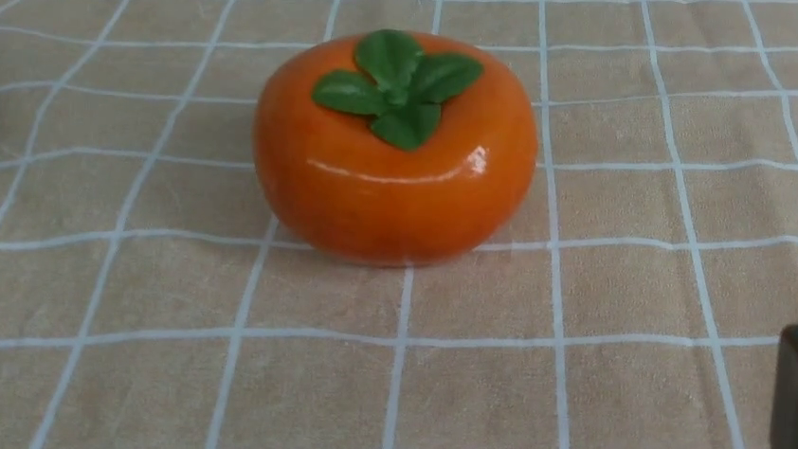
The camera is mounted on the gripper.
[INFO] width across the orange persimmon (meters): 0.087
